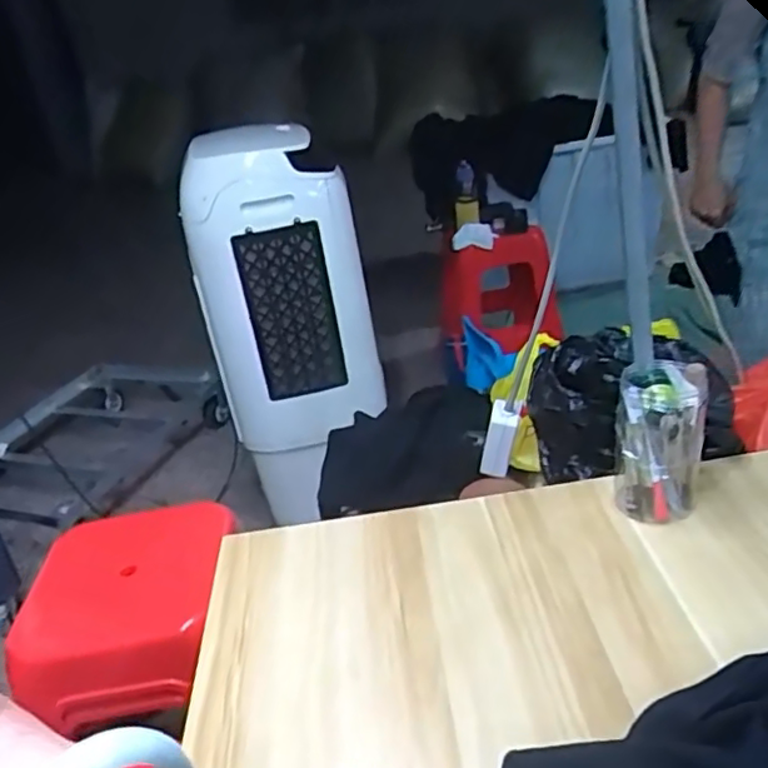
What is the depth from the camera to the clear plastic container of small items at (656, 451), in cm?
75.3
